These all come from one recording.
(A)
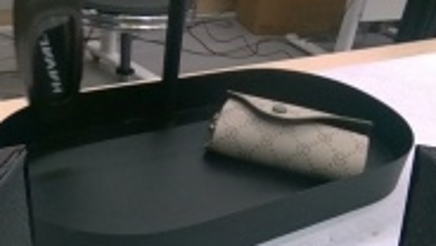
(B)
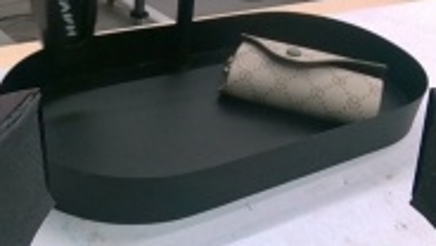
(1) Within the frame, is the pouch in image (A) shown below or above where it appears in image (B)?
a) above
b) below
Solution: b
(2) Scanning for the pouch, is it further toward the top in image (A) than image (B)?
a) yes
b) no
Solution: b
